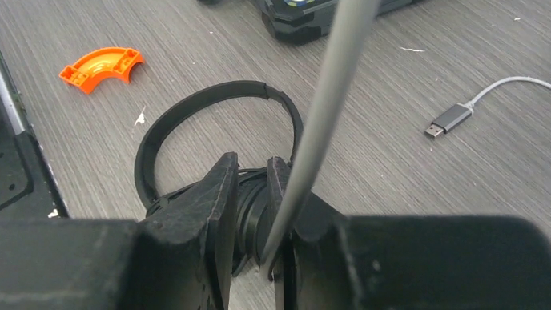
Q: If a plate must go to the right of both the USB plug and the black headphones in the image, which one must it go beside, the black headphones or the USB plug?
A: the USB plug
Q: In image pixels, stepping by dx = x of the black headphones minus x of the USB plug moves you which way, left or right?
A: left
